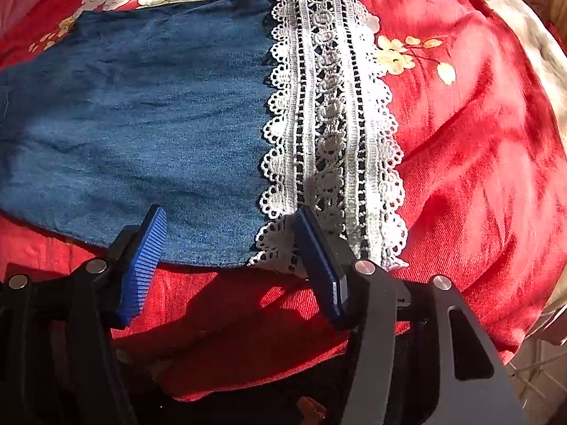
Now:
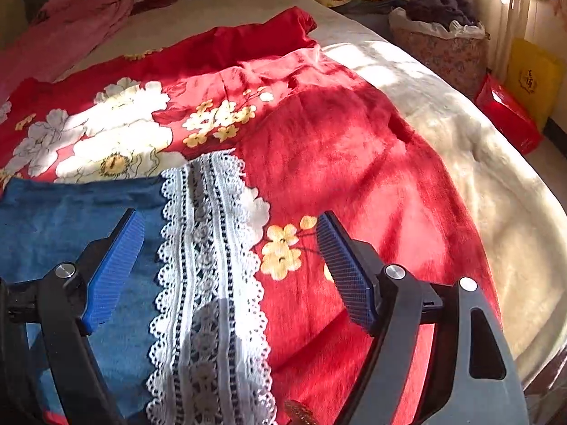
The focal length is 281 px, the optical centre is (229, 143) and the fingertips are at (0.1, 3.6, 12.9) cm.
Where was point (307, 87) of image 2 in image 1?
out of view
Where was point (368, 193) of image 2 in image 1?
[463, 30]
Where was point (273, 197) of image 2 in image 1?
[382, 13]
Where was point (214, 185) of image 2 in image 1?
out of view
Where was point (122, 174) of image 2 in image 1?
out of view
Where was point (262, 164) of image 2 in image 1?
out of view
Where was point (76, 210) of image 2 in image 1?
[165, 25]
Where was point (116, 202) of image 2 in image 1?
[214, 10]
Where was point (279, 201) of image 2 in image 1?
[387, 17]
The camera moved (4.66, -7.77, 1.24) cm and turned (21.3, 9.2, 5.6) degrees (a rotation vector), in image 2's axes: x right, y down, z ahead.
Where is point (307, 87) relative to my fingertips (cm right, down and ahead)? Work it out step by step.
Match in image 1: out of view, so can't triangulate
Depth by eye ≈ 33.0 cm
Right of the camera ≈ 9.6 cm
Down from the camera ≈ -6.8 cm
From the fingertips = (right, down, depth) − fingertips = (9.6, -6.8, 33.0) − (0.1, 3.6, 12.9) = (9.5, -10.4, 20.1) cm
Would the fingertips close on that exact spot? no
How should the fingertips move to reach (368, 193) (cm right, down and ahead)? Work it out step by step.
Match in image 1: (463, 30)
Lens distortion: too large to triangulate
Depth by eye ≈ 19.1 cm
Right of the camera ≈ 10.5 cm
Down from the camera ≈ 3.8 cm
From the fingertips = (right, down, depth) − fingertips = (10.5, 3.8, 19.1) − (0.1, 3.6, 12.9) = (10.4, 0.2, 6.2) cm
Would the fingertips close on that exact spot? no
